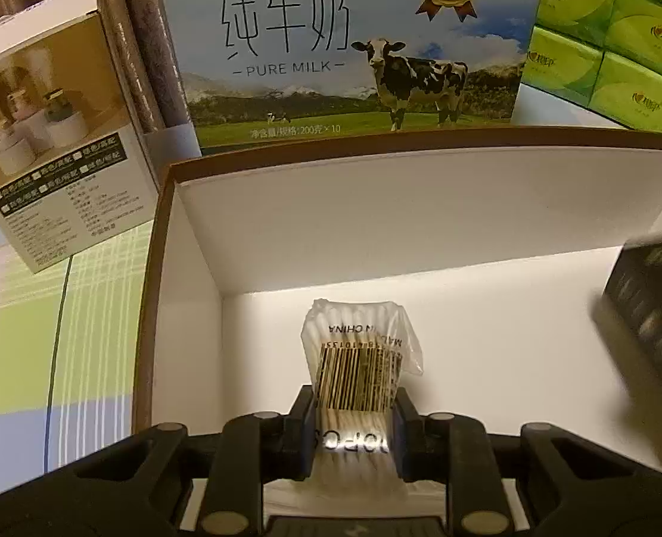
1. Report the depth value at the spot at pixel (72, 334).
About 0.282 m.
2. The spot at pixel (95, 469) closer than the spot at pixel (513, 222)? (Y/N)
Y
3. From the camera's point of view, how much farther is the spot at pixel (377, 38) than the spot at pixel (107, 463)?
0.214 m more distance.
4. From this vantage point, how far off is the spot at pixel (60, 310)?
Estimated at 0.294 m.
5. Quick check: how far is the spot at pixel (377, 38) from the spot at pixel (551, 353)?
Around 0.249 m.
6. what is distance of the spot at pixel (551, 353) to the camera
Maybe 0.257 m.
